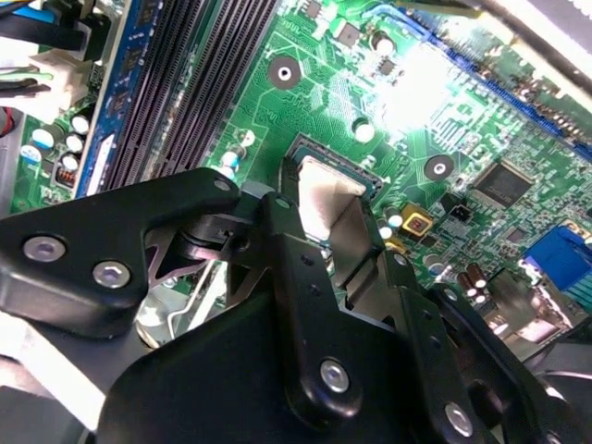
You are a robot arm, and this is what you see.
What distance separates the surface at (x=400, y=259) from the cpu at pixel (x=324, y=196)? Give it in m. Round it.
0.05 metres
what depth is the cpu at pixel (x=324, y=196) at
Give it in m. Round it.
0.16 metres
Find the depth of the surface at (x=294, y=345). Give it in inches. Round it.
3 inches
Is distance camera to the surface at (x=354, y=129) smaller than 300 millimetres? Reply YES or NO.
YES
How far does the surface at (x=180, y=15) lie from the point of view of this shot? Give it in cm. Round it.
12 centimetres
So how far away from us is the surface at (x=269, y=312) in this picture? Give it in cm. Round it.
8 centimetres
